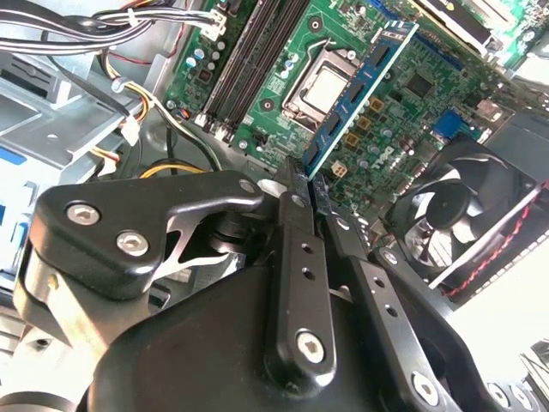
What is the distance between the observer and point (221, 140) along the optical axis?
30.6 centimetres

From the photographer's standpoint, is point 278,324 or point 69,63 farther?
point 69,63

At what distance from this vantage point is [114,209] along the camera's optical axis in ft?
0.264

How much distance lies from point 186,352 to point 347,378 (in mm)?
34

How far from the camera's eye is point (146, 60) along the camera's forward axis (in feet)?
0.961

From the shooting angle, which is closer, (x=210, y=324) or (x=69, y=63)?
(x=210, y=324)

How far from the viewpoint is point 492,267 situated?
20.3 centimetres

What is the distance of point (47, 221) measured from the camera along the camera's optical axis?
2.74 inches

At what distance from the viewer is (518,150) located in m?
0.247

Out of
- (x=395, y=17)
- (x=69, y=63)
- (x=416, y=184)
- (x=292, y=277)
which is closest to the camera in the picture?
(x=292, y=277)

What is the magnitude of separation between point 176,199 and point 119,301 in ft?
0.102

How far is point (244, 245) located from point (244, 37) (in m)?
0.210

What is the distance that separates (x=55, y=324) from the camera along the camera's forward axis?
0.272 ft

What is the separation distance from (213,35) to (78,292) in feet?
0.751

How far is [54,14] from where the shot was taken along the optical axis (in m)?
0.192

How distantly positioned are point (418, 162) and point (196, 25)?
0.760 ft

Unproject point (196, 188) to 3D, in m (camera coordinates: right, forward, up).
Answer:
(-0.023, 0.102, 0.004)

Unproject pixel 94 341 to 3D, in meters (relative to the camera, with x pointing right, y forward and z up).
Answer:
(-0.035, 0.066, -0.027)

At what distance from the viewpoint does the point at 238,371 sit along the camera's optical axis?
0.206 feet

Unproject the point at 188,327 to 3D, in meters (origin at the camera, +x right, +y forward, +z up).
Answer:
(-0.017, 0.066, -0.024)

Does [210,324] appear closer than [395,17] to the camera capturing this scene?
Yes

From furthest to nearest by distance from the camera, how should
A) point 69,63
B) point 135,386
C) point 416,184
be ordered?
1. point 416,184
2. point 69,63
3. point 135,386

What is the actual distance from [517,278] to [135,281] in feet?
1.593
